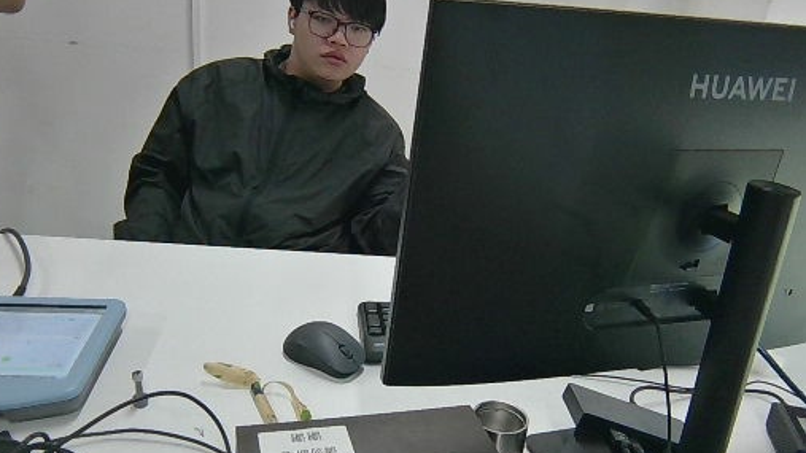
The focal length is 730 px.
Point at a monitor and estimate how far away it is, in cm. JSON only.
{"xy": [590, 143], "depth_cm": 55.7}
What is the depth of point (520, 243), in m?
0.584
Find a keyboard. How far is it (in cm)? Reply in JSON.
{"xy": [371, 312], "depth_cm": 98.4}
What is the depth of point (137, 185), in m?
1.539
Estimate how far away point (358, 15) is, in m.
1.400
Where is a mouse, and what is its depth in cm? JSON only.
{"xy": [321, 347], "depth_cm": 87.8}
